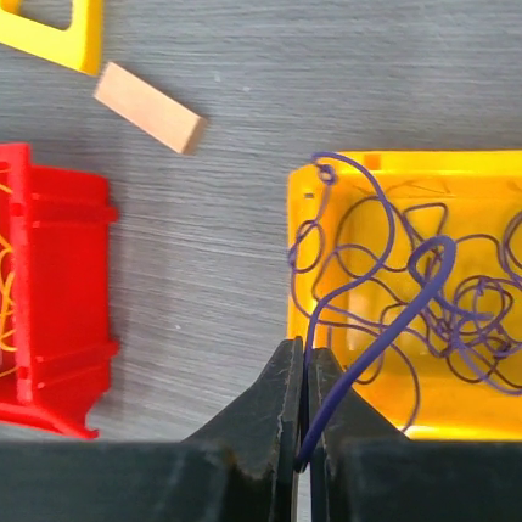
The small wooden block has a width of 0.025 m.
